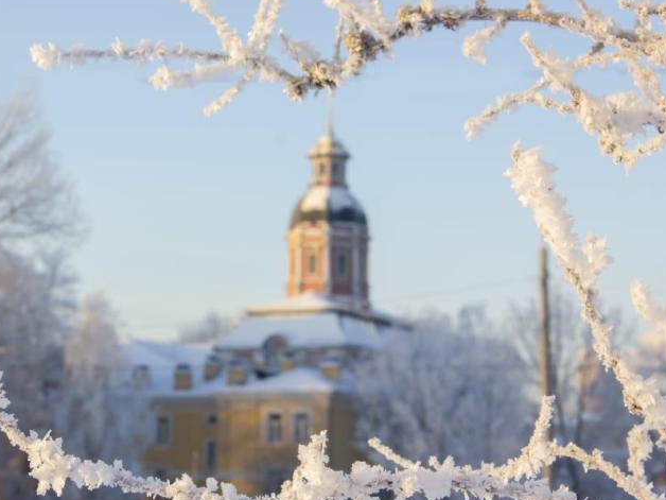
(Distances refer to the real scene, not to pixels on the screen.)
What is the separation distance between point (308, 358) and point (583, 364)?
16.1 m

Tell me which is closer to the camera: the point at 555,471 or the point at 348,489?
the point at 348,489

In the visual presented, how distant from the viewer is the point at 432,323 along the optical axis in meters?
52.2

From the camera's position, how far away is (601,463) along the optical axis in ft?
6.28

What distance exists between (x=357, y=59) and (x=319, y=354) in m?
58.3

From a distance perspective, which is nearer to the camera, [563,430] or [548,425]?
[548,425]

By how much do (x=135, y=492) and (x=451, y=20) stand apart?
83 centimetres

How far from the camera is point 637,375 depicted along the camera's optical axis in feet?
6.26

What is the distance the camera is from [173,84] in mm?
2094

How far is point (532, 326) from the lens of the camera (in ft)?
156

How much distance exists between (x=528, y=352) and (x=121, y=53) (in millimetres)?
45860

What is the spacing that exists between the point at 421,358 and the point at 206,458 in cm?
1457

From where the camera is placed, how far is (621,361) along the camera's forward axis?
74.0 inches

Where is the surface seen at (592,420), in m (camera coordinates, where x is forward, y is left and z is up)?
(48.37, -9.06, -5.97)

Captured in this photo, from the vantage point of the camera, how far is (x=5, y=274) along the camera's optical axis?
39.8 metres

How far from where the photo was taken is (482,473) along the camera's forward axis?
5.92 feet

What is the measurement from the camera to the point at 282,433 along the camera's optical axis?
53824 mm

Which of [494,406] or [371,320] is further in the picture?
[371,320]

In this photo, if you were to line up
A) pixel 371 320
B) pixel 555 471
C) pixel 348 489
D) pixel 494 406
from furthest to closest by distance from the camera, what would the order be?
pixel 371 320 > pixel 494 406 > pixel 555 471 > pixel 348 489

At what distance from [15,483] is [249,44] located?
1653 inches

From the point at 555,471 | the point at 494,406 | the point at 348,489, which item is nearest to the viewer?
the point at 348,489

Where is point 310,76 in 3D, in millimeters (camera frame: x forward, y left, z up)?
(2111, 35, 266)

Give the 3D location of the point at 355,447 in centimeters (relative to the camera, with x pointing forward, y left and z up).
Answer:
(5243, -87, -753)
